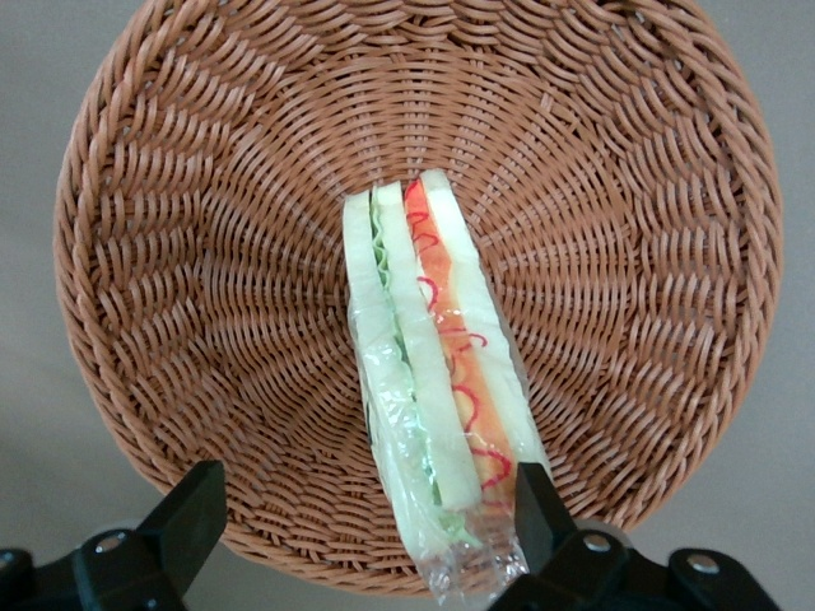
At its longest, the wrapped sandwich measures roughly 6 in.
